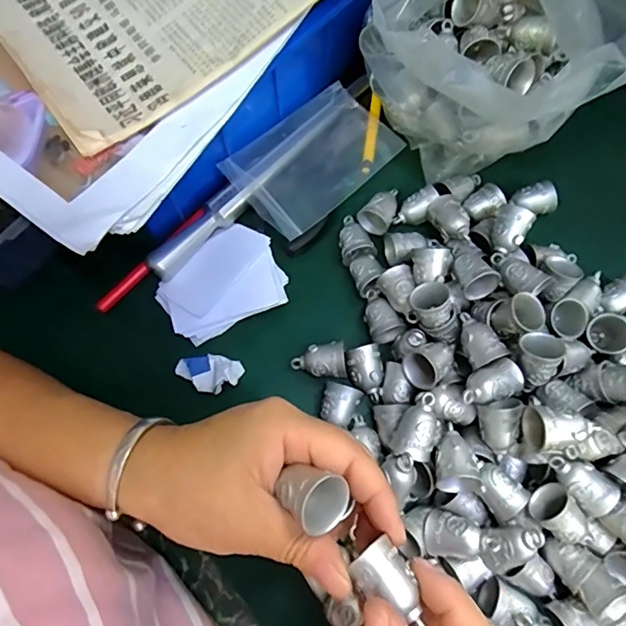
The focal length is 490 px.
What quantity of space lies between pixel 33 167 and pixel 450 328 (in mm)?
270

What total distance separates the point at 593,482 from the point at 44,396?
29.9 centimetres

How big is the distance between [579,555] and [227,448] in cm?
21.0

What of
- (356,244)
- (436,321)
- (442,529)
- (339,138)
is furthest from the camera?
(339,138)

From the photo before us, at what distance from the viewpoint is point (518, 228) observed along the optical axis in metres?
0.323

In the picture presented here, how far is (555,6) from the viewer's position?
0.945ft

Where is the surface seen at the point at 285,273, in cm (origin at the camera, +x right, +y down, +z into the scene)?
(-2.0, -2.8, 35.3)

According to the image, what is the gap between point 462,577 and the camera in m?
0.272

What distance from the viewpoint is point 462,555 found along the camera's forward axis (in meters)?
0.269

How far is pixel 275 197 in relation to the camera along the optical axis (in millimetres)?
365

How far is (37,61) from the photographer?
304 millimetres

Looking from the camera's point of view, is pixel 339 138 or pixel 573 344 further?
pixel 339 138

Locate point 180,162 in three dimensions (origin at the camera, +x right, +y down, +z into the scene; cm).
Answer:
(-7.8, -8.8, 28.5)

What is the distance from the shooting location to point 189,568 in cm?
29.5

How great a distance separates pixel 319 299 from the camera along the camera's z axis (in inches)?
13.65

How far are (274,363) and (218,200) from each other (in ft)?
0.415

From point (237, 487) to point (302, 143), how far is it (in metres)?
0.272

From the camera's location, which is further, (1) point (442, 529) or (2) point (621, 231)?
(2) point (621, 231)

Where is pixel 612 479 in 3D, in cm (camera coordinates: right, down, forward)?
(16.8, 9.3, 27.2)

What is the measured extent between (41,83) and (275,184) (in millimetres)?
159

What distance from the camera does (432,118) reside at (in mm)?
337

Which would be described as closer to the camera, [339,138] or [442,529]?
[442,529]

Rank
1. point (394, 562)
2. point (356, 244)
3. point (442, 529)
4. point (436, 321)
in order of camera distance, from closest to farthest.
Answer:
point (394, 562), point (442, 529), point (436, 321), point (356, 244)
